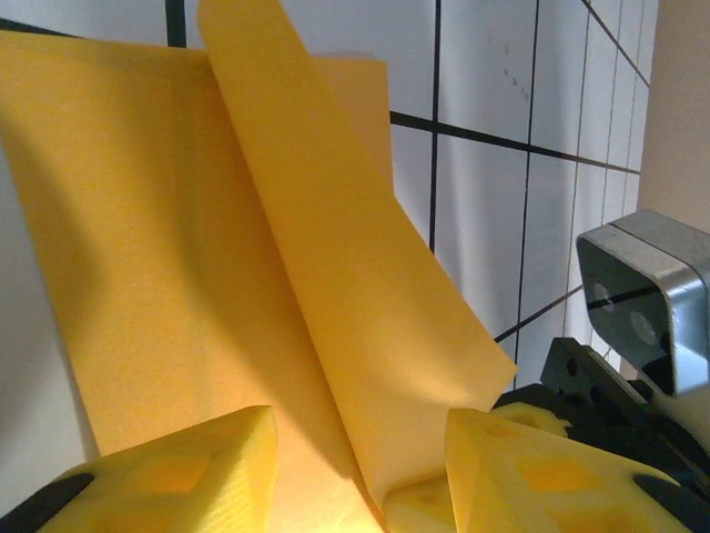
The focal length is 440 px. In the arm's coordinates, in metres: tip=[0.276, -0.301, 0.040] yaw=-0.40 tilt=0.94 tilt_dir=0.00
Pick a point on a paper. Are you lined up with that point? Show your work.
Paper: at (168, 222)
Going straight down, the gripper lands at: (267, 392)
Offset right in the picture: about -0.024 m
Offset up in the picture: about 0.044 m
Picture right, in the arm's axes = (cos(yaw), sin(yaw)) = (cos(-0.40), sin(-0.40)) = (0.921, -0.389)
Picture up, in the arm's axes = (-sin(yaw), cos(yaw)) = (0.389, 0.921)
Move = offset right * picture right + offset up * picture up = -0.024 * (0.921, -0.389) + 0.044 * (0.389, 0.921) = (-0.005, 0.050) m
New position = tip + move = (0.276, -0.301) + (-0.005, 0.050) = (0.271, -0.251) m
Distance to move = sqrt((-0.005)^2 + 0.050^2) = 0.050 m
Lined up (within 0.02 m)? 0.050 >= 0.02, so no
